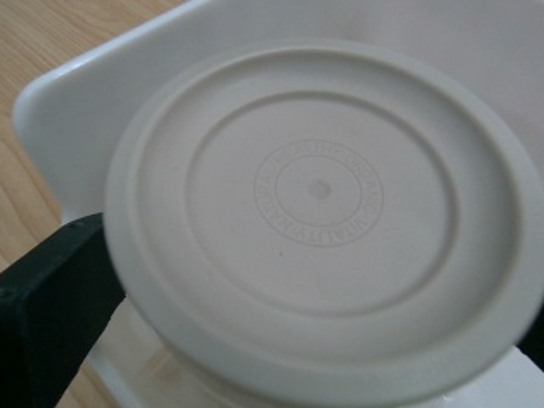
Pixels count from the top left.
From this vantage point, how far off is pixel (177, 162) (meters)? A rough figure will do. approximately 0.07 m
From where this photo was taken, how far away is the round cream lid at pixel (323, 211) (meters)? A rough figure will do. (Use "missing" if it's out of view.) approximately 0.07 m
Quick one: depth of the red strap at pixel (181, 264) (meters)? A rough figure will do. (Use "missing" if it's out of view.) missing
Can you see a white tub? yes
